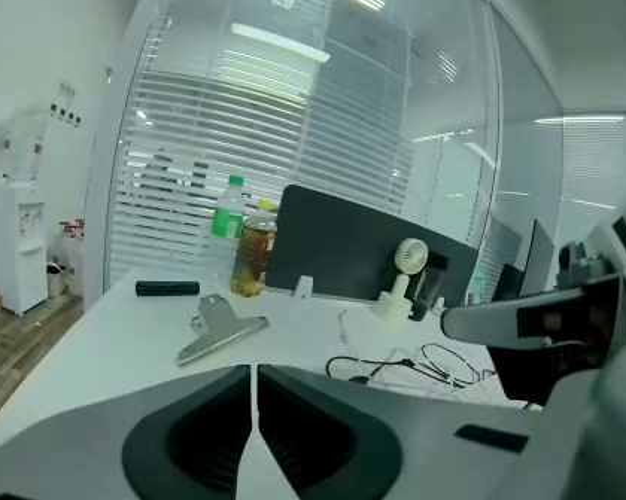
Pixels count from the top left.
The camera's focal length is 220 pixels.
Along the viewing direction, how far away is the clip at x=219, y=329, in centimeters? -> Approximately 27.3 centimeters
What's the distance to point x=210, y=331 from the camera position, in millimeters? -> Approximately 260 millimeters
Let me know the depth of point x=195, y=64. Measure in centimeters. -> Approximately 38.4 centimeters
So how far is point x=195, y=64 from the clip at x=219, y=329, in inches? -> Approximately 22.3 inches
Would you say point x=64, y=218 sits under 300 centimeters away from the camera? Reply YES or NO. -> YES
